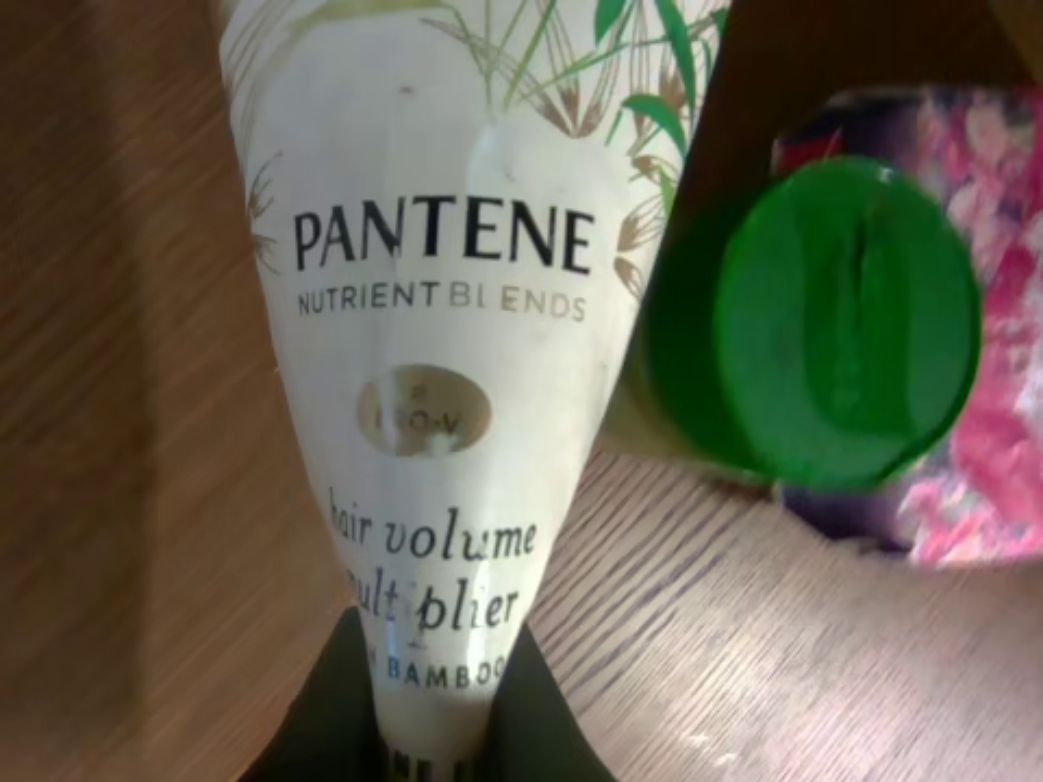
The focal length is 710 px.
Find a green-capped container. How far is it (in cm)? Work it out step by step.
Position in the image: (800, 372)
Opposite edges: (772, 478), (849, 159)
Span in pixels = sqrt((849 - 772)^2 + (478 - 159)^2) = 328 px
Real span ≈ 6.5 cm
Distance = focal length * real span / span in pixels = 710 * 6.5 / 328 = 14.1 cm
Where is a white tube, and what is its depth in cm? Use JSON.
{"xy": [461, 129], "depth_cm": 5.8}
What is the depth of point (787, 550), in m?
0.237
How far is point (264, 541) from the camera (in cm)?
19.4
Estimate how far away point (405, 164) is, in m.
0.058
